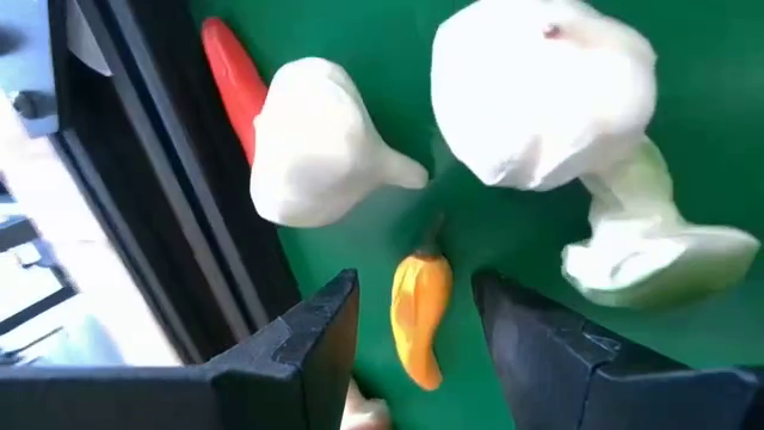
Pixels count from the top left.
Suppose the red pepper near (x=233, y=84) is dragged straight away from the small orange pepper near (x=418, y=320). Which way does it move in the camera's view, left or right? left
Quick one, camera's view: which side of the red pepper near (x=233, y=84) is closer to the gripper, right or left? right
